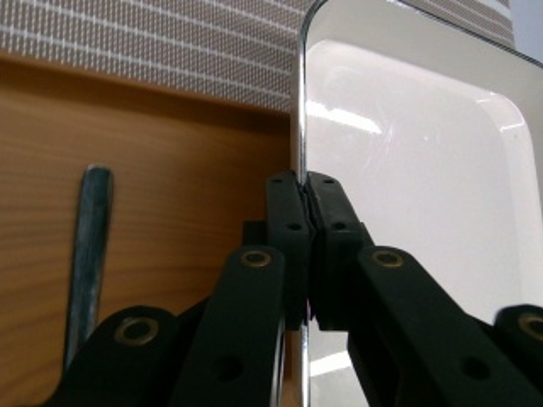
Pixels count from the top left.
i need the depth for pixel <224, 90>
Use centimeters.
About 16.0 centimeters
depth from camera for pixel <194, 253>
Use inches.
About 5.3 inches
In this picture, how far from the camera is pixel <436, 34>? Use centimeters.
About 14.9 centimeters
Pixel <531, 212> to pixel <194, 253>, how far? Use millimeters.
About 168 millimeters
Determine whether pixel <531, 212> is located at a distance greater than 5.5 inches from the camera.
Yes
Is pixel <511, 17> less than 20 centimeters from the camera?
No
